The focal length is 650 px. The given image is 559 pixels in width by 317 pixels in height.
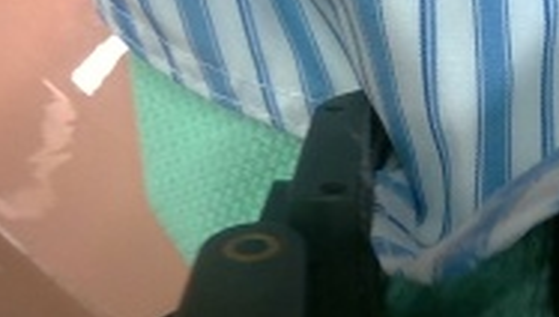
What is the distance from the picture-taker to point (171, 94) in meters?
0.124

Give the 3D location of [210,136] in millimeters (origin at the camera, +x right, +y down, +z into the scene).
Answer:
(-12, -4, 122)

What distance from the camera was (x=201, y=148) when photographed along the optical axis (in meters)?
0.123

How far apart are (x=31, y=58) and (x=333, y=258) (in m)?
0.095

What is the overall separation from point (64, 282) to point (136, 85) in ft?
0.179

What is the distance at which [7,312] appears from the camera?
0.473ft

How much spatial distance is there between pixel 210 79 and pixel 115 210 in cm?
4.9

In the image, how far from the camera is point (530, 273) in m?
0.089

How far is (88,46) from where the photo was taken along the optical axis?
142 millimetres

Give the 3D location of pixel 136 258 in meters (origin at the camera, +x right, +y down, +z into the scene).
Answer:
(-0.030, 0.022, 0.151)

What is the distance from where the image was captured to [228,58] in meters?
0.111

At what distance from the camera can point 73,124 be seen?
5.77 inches

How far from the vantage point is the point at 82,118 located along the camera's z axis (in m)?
0.146

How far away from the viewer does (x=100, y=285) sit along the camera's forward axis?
0.155 meters

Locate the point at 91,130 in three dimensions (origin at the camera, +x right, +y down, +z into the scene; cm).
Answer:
(-3.8, -0.6, 14.6)

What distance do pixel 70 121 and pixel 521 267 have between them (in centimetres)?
9.9
